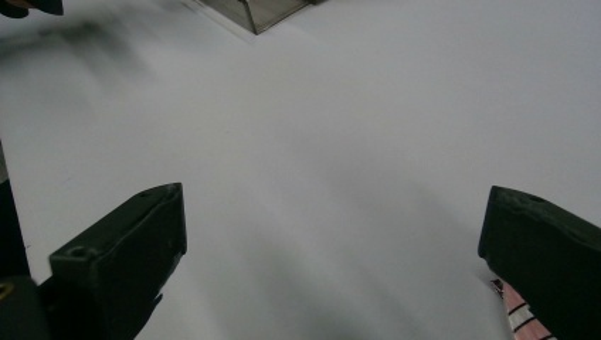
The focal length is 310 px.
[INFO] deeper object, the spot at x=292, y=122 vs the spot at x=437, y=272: the spot at x=292, y=122
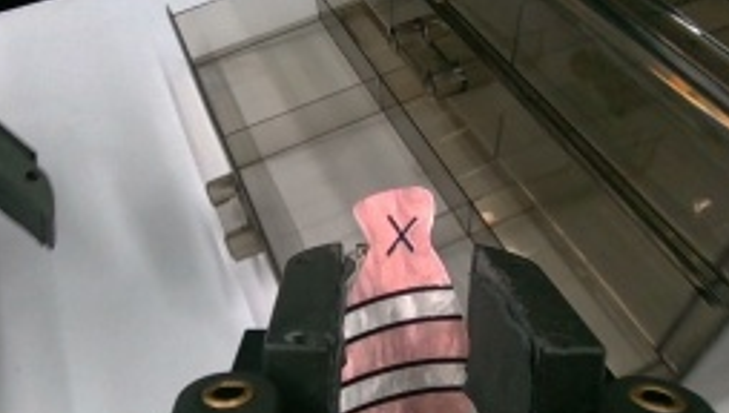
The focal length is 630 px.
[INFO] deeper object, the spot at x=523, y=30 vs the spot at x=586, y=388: the spot at x=523, y=30
